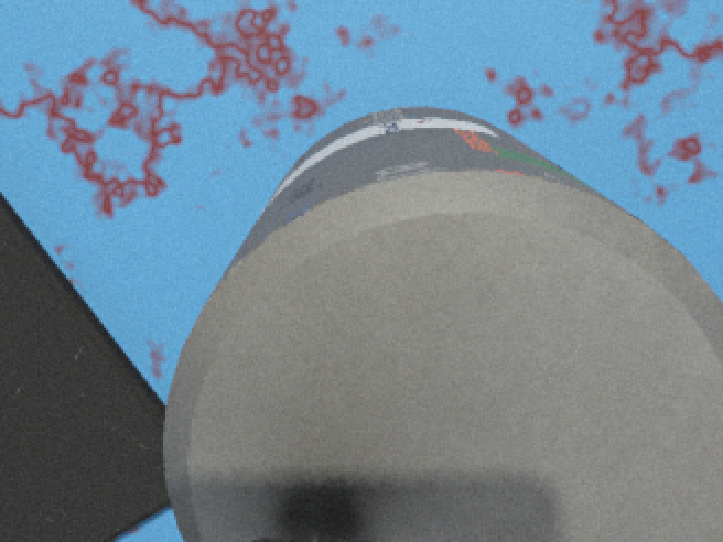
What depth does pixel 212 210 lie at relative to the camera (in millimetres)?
209

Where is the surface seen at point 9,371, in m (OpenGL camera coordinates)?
(-0.088, -0.025, -0.211)

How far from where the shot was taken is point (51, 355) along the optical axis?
21.0 cm

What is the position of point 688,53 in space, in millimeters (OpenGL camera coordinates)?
(72, 48, -199)

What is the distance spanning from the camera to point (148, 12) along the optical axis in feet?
0.647

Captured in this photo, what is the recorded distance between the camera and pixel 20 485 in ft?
0.718

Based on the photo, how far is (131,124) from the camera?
20.4 centimetres

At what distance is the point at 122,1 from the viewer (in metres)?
0.197

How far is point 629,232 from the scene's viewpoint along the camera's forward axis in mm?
100

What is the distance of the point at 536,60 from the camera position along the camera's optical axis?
0.200 metres
